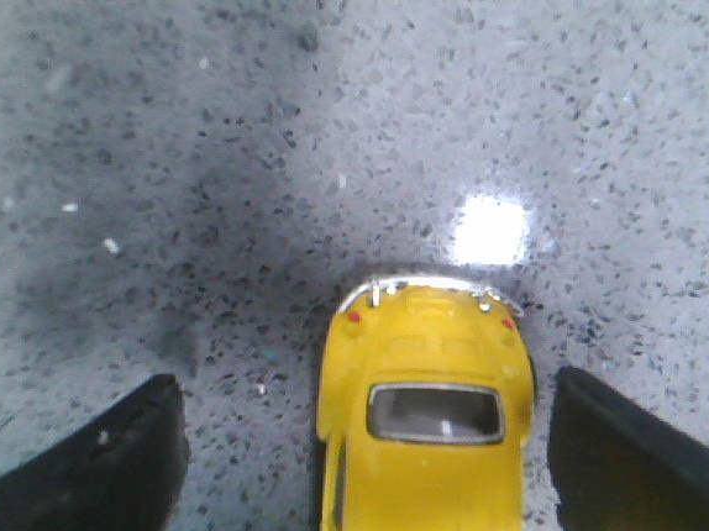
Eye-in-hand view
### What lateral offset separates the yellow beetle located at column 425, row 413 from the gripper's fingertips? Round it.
For the yellow beetle located at column 425, row 413: 1 cm to the right.

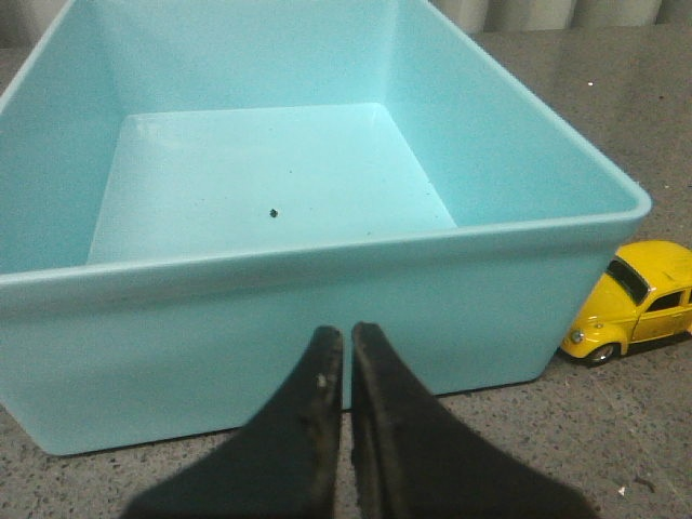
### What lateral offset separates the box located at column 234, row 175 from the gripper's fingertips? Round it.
For the box located at column 234, row 175: 7 cm to the left.

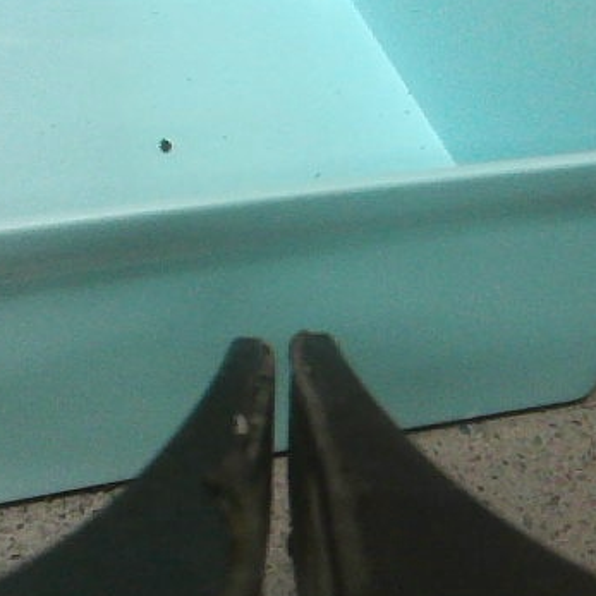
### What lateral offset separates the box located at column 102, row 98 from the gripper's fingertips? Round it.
For the box located at column 102, row 98: 7 cm to the left.

